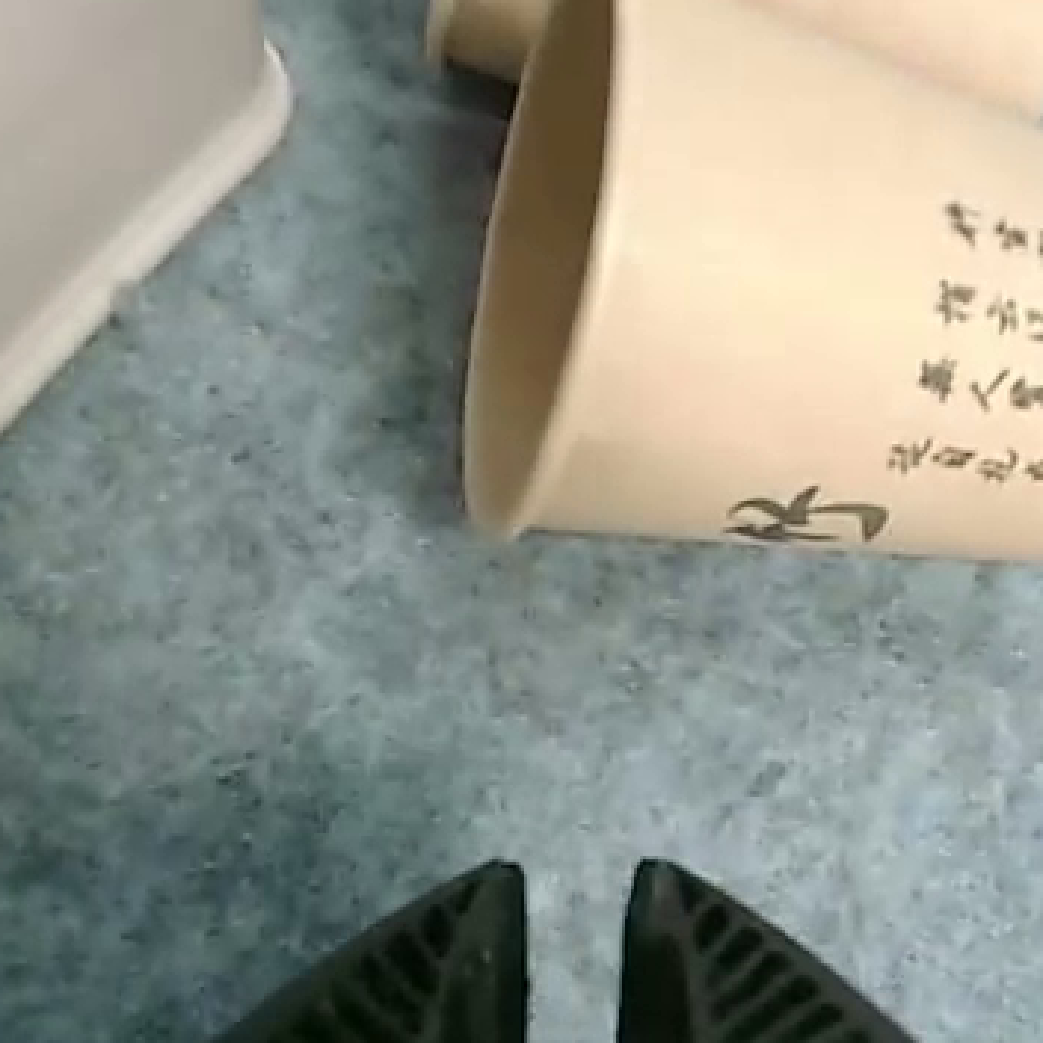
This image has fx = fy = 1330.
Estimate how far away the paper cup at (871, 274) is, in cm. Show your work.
True size ≈ 5.6 cm
Edges: (769, 545), (942, 91)
Size in pixels = √((942 - 769)² + (545 - 91)²) = 486 px
Depth = focal length × true size / size in pixels = 1330 × 5.6 / 486 = 15.3 cm
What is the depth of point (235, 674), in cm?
17.1
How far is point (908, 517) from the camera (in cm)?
16.6
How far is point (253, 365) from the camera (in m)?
0.192
